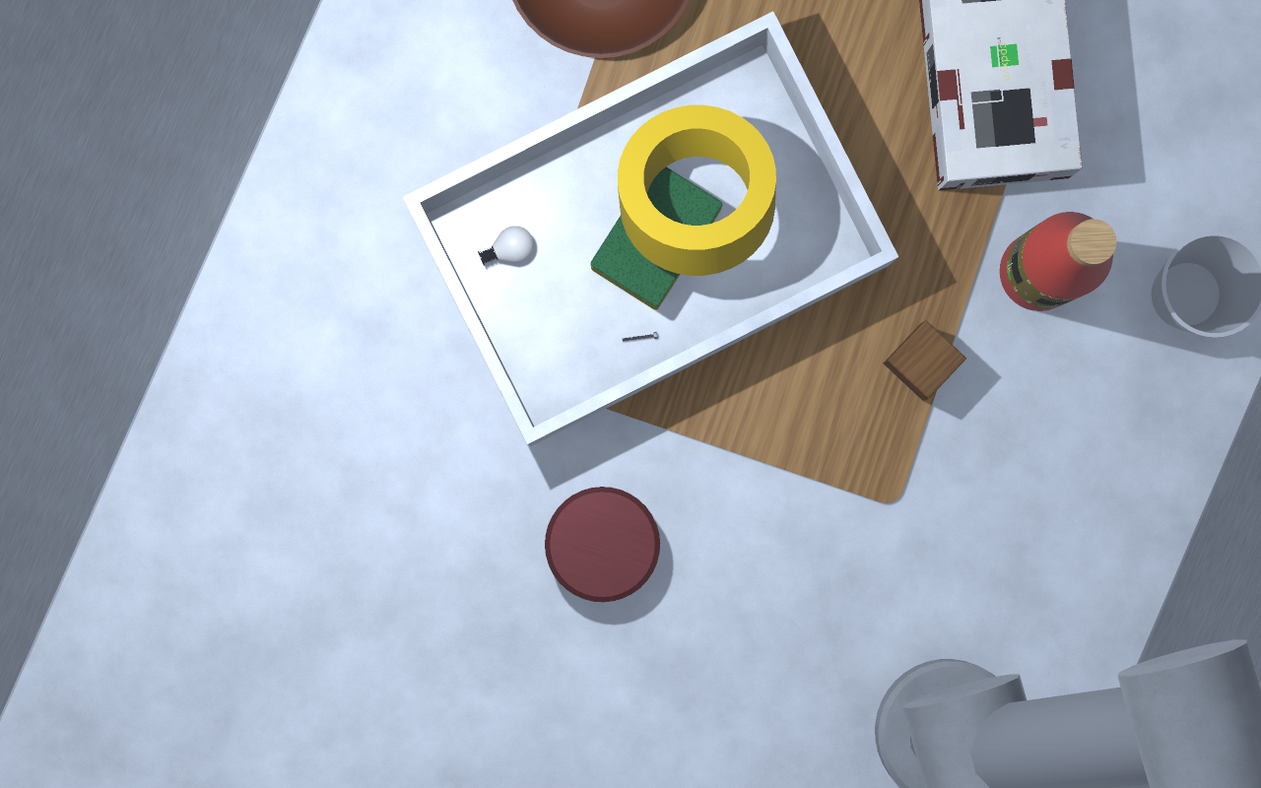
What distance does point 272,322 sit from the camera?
198.5 cm

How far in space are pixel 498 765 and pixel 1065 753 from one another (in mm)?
476

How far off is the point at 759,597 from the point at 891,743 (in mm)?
146

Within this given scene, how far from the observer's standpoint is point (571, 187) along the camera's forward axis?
6.508ft

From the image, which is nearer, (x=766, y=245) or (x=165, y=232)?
(x=766, y=245)

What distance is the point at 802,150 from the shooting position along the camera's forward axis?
1985 mm

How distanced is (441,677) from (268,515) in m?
0.177

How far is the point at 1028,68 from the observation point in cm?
192.9

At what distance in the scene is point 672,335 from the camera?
1980 mm

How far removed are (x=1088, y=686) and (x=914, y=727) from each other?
247mm

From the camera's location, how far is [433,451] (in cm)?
198.1

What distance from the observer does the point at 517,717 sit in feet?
6.476

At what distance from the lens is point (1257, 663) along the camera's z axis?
2.681 metres

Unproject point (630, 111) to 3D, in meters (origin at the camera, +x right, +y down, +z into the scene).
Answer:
(0.000, -0.212, 1.986)

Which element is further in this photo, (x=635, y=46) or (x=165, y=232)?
(x=165, y=232)

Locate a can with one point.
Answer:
[602, 544]

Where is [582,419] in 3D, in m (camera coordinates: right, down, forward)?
(-0.035, 0.019, 1.957)
